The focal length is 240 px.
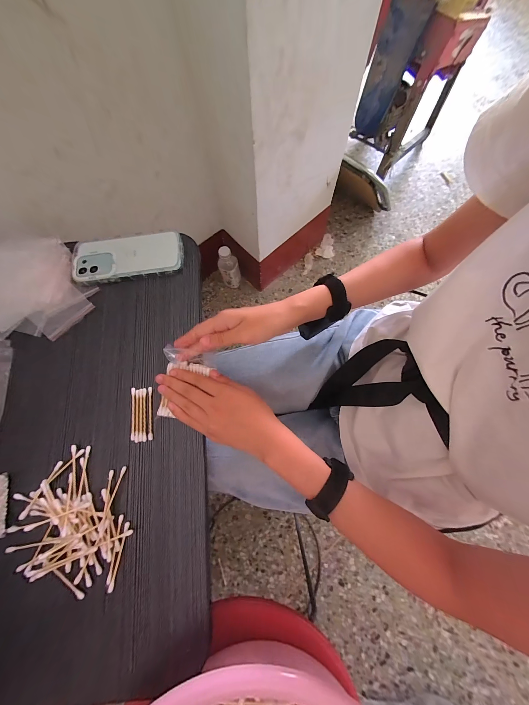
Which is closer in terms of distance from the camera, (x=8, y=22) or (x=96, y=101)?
(x=8, y=22)

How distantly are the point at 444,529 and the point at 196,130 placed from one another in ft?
2.75

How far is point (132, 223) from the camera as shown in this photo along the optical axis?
58.0 cm

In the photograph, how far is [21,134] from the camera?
1.281 feet

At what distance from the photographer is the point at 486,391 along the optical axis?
23.0cm

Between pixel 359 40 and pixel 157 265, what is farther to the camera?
pixel 359 40

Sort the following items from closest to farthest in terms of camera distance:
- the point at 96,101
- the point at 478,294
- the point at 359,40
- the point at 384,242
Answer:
1. the point at 478,294
2. the point at 96,101
3. the point at 359,40
4. the point at 384,242

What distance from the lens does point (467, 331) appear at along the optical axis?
234 millimetres

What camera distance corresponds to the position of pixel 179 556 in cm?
27.5

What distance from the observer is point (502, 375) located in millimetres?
217

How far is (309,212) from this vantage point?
76.7 cm

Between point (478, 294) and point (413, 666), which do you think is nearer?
point (478, 294)

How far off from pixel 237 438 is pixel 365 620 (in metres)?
0.81

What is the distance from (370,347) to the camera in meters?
0.33

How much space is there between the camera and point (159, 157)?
51.5cm

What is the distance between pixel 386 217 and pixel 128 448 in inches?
47.74

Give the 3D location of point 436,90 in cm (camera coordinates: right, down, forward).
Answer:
(70.9, -106.8, 98.0)

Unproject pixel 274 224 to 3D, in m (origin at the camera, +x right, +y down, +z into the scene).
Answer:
(0.030, -0.364, 0.686)

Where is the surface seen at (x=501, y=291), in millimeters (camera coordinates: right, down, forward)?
(206, -53, 201)

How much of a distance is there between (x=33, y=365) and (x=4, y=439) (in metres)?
0.10

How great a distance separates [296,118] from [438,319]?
1.665 feet

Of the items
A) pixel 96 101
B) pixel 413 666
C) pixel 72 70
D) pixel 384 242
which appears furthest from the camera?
pixel 384 242

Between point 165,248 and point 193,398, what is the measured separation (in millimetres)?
253
